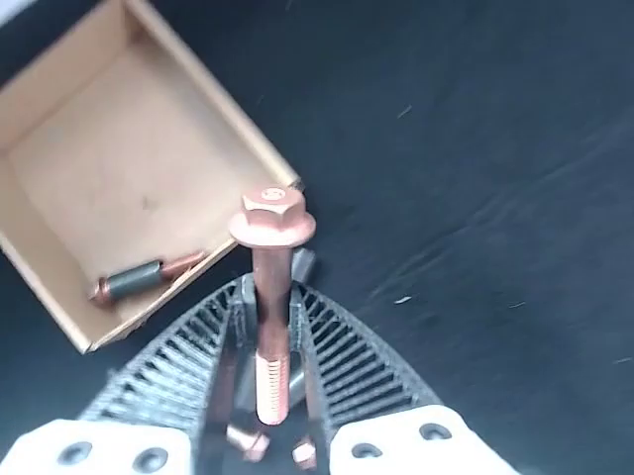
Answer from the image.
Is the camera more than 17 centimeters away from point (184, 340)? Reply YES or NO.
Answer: NO
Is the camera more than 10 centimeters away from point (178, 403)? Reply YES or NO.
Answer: NO
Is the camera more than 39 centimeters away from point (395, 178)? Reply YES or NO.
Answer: NO
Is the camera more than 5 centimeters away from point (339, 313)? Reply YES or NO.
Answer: YES
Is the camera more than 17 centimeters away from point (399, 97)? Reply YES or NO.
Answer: YES
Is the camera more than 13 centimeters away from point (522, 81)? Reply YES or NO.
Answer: YES
